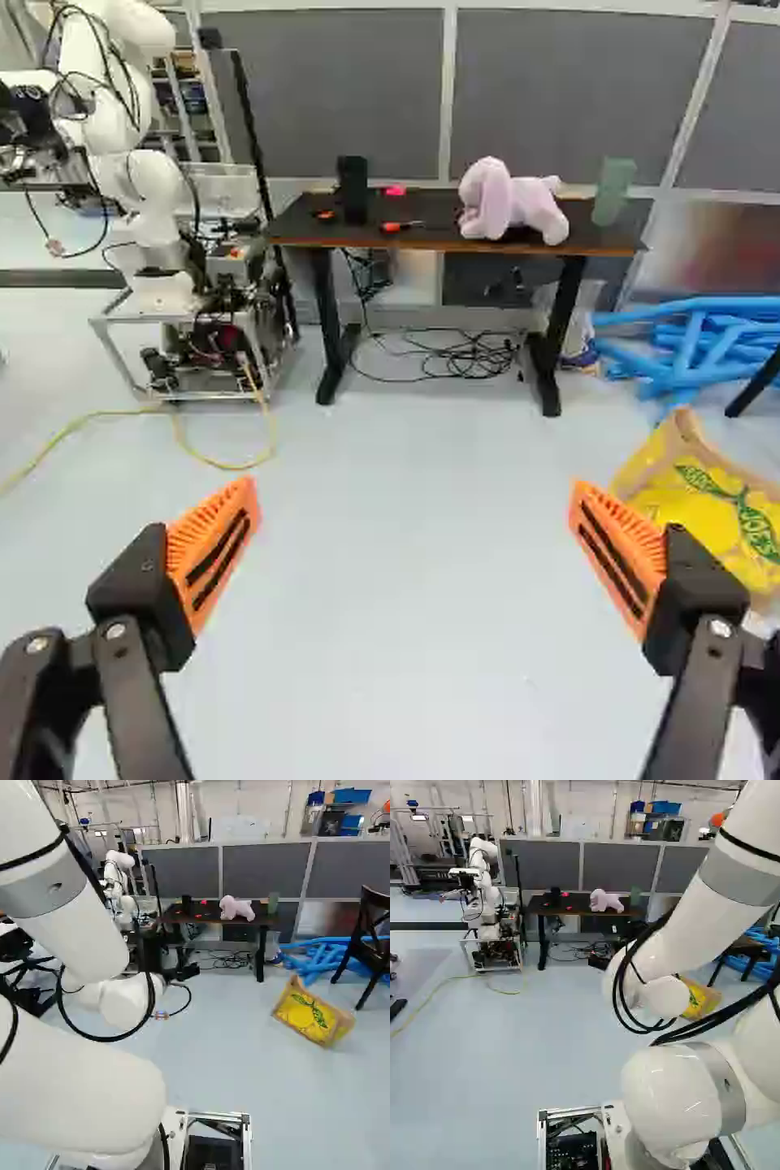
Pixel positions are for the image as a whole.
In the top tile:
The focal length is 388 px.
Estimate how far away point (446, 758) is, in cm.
74.8
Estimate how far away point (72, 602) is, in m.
0.96
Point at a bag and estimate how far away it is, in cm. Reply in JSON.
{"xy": [758, 529], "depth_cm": 92.1}
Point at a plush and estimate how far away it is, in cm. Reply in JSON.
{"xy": [519, 202], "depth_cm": 102.2}
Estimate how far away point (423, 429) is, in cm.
143.7
